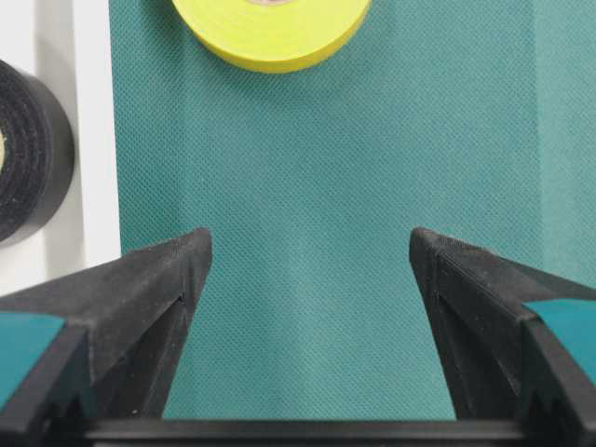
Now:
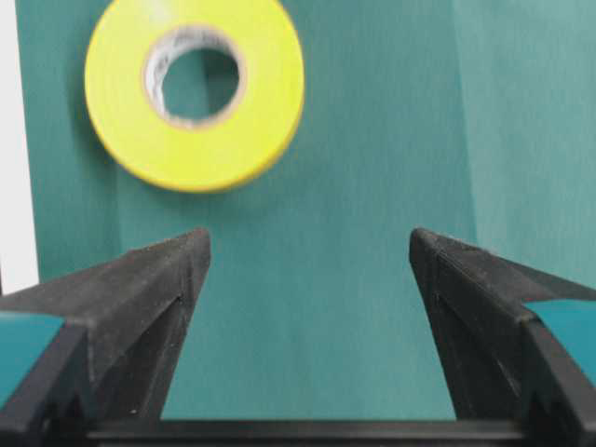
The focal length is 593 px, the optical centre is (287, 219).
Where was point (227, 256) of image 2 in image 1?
[289, 137]
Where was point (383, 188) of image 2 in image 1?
[447, 77]
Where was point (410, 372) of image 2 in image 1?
hidden
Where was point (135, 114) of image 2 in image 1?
out of view
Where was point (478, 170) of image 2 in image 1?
[543, 65]
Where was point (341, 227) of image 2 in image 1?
[403, 114]
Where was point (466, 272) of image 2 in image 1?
on the gripper
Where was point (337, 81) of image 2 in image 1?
out of view
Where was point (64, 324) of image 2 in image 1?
on the gripper
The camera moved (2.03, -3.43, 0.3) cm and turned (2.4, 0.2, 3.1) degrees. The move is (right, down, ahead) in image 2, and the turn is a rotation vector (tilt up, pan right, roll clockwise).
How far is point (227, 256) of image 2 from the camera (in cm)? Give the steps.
In image 1: (289, 137)
Lens distortion: small
Corrected for the turn = (289, 137) rotated by (-2.4, -0.2, -3.1) degrees = (283, 162)
Parallax in y = 162 - 256 = -94 px
Pixels from centre = 162 - 219 = -57 px
Depth = (focal length * move down - pixels from centre * move ahead) / parallax = (593 * (-3.43) - (-57) * 0.3) / (-94) = (-2033.99 - (-17.1)) / (-94) = -2016.89 / (-94) = 21.5 cm
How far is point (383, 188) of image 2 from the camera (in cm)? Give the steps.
In image 1: (447, 77)
Lens distortion: small
Corrected for the turn = (447, 77) rotated by (-2.4, -0.2, -3.1) degrees = (436, 95)
Parallax in y = 95 - 188 = -93 px
Pixels from centre = 95 - 219 = -124 px
Depth = (focal length * move down - pixels from centre * move ahead) / parallax = (593 * (-3.43) - (-124) * 0.3) / (-93) = (-2033.99 - (-37.2)) / (-93) = -1996.79 / (-93) = 21.5 cm
